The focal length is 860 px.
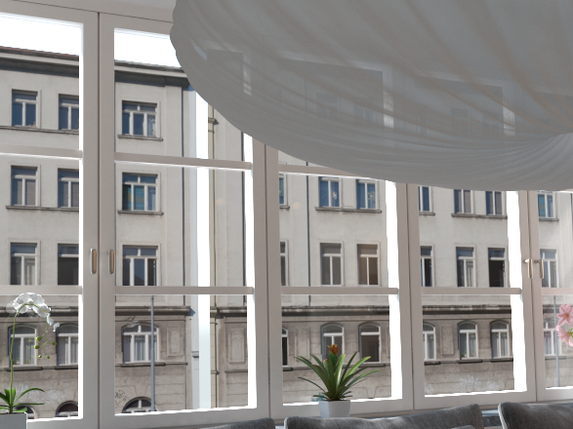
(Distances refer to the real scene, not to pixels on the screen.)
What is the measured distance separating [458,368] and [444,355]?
1122mm

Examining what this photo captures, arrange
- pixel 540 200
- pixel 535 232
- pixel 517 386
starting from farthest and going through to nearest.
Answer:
pixel 540 200 > pixel 517 386 > pixel 535 232

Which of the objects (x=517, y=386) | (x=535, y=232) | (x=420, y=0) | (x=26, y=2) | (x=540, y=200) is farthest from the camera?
(x=540, y=200)

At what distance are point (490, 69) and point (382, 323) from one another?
52.3 metres

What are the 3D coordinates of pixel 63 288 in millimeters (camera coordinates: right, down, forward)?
(-841, 283, 3367)

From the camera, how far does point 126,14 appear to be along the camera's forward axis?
3600 millimetres

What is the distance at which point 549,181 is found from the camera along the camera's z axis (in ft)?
5.51

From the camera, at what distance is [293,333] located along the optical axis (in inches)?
2108

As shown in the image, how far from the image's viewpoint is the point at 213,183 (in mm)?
55747

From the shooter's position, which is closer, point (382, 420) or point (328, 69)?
point (328, 69)

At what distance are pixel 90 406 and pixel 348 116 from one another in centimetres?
237

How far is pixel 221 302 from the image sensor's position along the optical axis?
54567mm

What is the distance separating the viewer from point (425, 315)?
171ft

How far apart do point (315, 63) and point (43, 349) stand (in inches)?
2292

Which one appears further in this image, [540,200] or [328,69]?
[540,200]

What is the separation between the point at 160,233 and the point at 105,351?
180ft

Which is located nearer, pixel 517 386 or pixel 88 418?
pixel 88 418

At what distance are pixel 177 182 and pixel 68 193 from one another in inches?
276

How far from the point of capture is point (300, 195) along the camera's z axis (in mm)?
54949

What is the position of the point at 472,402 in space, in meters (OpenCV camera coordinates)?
(0.87, 0.88, 3.93)

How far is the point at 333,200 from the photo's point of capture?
54.6 meters

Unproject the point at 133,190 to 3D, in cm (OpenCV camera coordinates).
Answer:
(-999, -152, 5816)

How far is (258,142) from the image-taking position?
373 centimetres
